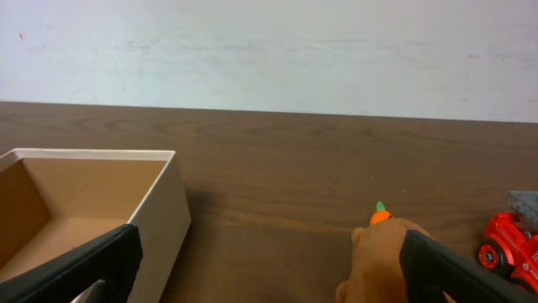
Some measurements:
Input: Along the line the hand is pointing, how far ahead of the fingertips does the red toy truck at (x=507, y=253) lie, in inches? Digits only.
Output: 4.5
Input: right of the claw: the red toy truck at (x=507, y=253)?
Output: Yes
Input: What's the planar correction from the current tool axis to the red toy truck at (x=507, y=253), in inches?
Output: right by 8.5 and down by 4.5
